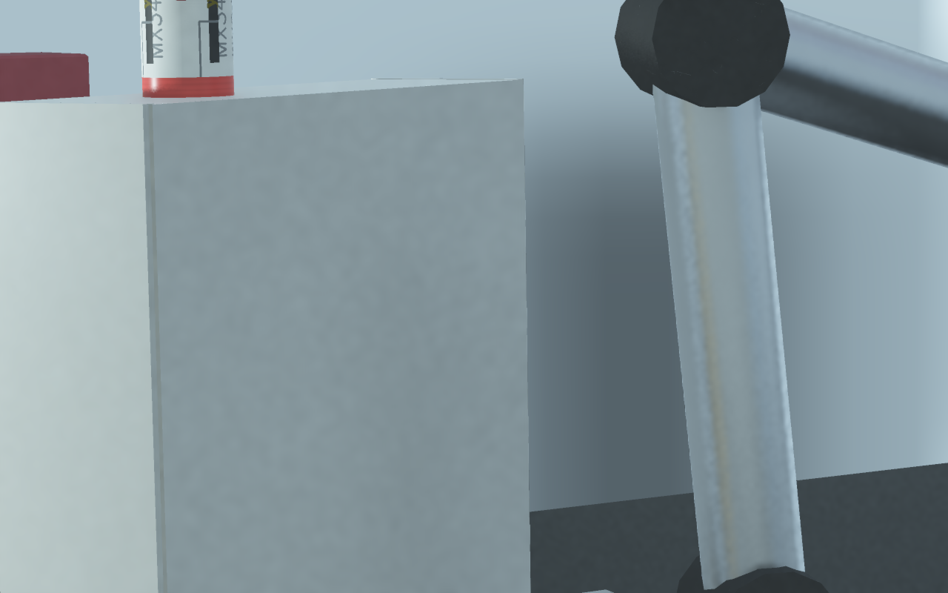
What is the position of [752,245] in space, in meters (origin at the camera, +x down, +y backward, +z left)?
(-0.036, -1.773, -0.196)

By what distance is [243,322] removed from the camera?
1.856m

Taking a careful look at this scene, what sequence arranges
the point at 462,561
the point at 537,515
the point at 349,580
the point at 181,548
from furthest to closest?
the point at 537,515 > the point at 462,561 > the point at 349,580 > the point at 181,548

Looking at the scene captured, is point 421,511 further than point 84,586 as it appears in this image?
Yes

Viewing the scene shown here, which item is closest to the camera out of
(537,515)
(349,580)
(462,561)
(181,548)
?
(181,548)

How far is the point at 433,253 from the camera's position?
2068 millimetres

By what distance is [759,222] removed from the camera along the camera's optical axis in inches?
69.92

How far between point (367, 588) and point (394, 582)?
0.038 metres

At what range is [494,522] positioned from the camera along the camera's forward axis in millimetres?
2170

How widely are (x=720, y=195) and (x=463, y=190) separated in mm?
386

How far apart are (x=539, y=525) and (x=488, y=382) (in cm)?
499.6

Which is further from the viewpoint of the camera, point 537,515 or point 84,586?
point 537,515

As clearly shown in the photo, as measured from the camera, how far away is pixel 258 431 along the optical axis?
73.96 inches

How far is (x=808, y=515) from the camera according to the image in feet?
23.597

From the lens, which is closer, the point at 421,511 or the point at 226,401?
the point at 226,401

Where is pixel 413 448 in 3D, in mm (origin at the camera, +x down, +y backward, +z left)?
(124, -2057, 49)

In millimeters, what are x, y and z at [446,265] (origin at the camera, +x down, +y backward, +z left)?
(-26, -2086, 22)

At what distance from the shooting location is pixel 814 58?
70.66 inches

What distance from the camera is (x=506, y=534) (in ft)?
7.179

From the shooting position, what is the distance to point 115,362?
5.877 feet

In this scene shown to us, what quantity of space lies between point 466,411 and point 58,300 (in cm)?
43.8

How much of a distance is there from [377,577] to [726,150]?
49.2 cm

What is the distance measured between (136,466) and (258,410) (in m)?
0.122
